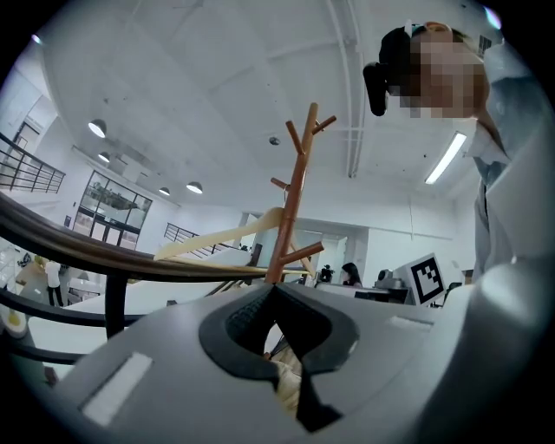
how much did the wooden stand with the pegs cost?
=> can't tell, there's no price showing anywhere on it.
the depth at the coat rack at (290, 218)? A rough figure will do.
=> 0.3m
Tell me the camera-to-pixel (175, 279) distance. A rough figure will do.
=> 0.4m
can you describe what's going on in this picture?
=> it's a fisheye view from a gripper, with its dark jaws pointing out over a grey surface toward a brown wooden stand with short pegs. a person with a blurred face leans in at the upper right. behind them is a bright white room with hanging lamps, big windows and a few other people in the background.
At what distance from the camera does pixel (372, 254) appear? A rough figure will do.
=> 2.3m
